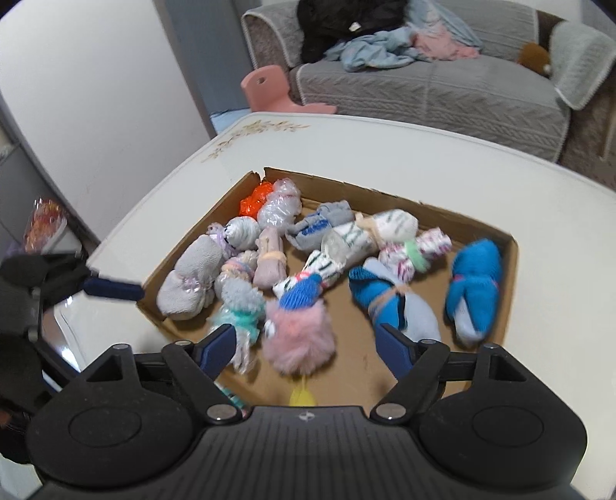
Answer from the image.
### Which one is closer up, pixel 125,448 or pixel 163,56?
Pixel 125,448.

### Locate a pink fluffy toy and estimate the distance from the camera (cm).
298,333, 20.1 cm

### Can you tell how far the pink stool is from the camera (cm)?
About 106.9 cm.

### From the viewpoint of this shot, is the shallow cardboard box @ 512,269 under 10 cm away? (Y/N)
N.

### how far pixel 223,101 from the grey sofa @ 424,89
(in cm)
About 174.0 cm.

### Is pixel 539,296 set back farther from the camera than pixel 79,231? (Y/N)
N.

